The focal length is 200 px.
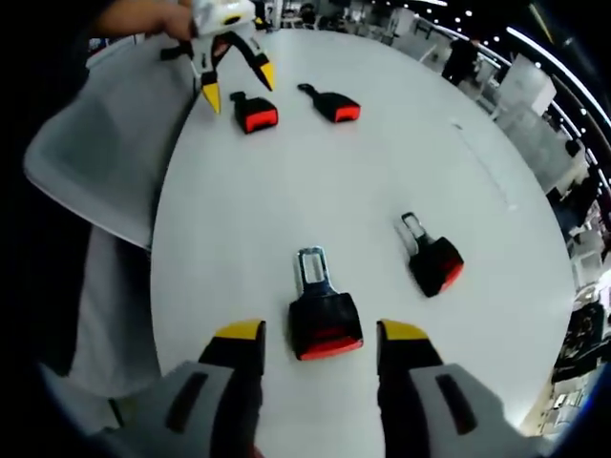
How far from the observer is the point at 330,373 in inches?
5.22

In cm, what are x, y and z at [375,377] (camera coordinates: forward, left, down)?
(13.3, -5.3, 12.0)

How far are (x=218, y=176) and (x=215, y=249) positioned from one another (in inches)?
3.40

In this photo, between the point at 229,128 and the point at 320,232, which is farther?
the point at 229,128

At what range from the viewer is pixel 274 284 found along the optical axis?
16.0cm

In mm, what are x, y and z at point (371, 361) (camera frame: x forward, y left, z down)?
(140, -49, 105)

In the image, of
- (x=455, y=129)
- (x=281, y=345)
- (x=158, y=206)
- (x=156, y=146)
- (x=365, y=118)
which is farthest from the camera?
(x=455, y=129)

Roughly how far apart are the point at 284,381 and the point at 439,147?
40.7 cm

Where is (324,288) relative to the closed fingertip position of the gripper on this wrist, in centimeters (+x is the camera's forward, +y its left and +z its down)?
(2.8, -0.5, -2.0)

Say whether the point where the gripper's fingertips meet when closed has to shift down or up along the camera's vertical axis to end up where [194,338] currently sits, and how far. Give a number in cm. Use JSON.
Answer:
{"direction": "down", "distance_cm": 2.3}

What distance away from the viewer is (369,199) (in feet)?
0.689

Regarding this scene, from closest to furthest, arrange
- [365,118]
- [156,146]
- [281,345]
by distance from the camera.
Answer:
[281,345], [156,146], [365,118]

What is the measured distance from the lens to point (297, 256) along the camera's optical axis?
0.565 feet

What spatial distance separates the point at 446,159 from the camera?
0.909 feet

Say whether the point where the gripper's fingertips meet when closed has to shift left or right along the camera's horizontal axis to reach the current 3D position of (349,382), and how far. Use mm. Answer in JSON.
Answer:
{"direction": "right", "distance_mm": 26}

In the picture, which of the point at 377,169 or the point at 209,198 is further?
the point at 377,169

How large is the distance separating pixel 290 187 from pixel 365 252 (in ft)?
0.324

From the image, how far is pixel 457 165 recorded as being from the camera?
0.278m

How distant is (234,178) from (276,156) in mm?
56

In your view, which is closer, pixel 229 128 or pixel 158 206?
pixel 158 206

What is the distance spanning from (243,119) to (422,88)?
2.046 ft

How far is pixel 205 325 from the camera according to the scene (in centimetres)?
13.6

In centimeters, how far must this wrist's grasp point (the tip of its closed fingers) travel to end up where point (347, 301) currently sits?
2.8

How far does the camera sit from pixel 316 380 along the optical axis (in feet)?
0.424

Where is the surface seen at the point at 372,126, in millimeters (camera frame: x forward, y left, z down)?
(280, -95, -172)

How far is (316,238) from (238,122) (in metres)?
0.211

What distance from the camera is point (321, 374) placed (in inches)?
5.18
